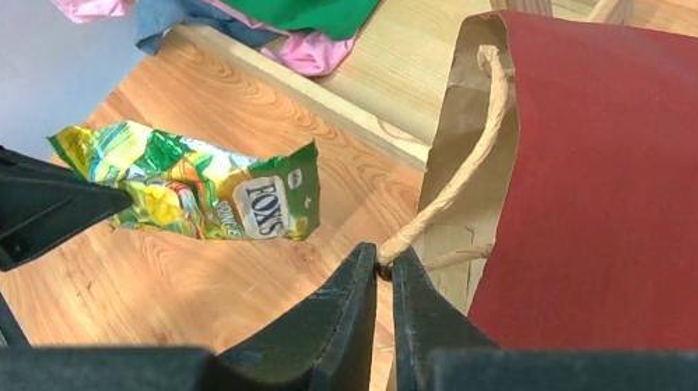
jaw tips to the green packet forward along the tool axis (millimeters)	139
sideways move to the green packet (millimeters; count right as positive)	-128
